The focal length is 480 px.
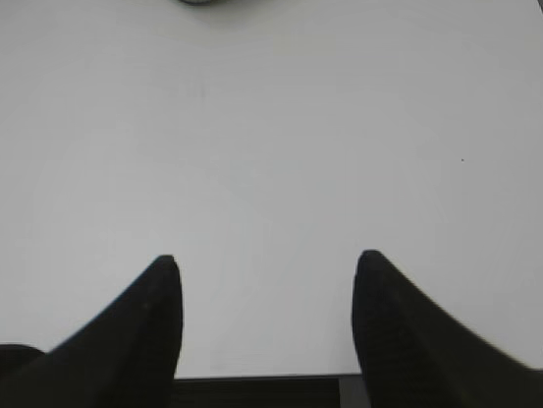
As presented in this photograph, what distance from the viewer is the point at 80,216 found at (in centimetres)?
37.0

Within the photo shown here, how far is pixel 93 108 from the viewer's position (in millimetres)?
417

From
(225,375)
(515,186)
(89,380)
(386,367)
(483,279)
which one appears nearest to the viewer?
(89,380)

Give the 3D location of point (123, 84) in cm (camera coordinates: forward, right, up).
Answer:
(42.9, -13.2, 10.7)

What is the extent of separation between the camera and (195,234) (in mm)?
362

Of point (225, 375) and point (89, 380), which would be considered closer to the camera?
point (89, 380)

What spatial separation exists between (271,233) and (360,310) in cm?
24.8

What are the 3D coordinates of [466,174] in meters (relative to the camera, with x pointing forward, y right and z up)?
(0.383, 0.155, 0.024)

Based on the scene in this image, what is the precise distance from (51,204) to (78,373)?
33.4 centimetres

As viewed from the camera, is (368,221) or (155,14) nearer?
(368,221)

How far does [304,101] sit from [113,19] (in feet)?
0.686

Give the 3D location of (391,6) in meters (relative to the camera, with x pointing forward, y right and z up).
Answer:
(0.472, 0.118, 0.195)

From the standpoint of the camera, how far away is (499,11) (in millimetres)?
466

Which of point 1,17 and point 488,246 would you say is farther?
point 1,17

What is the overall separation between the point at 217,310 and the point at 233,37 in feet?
0.852

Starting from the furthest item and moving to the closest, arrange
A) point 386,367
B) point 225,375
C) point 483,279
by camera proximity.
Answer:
point 483,279 > point 225,375 > point 386,367

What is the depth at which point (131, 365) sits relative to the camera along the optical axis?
0.083 metres

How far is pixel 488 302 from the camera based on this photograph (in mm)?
336

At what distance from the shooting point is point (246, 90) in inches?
16.72

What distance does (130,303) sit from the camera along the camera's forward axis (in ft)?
0.308

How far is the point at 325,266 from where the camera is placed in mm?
349

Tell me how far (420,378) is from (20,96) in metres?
0.440

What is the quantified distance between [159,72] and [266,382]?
28.1 centimetres
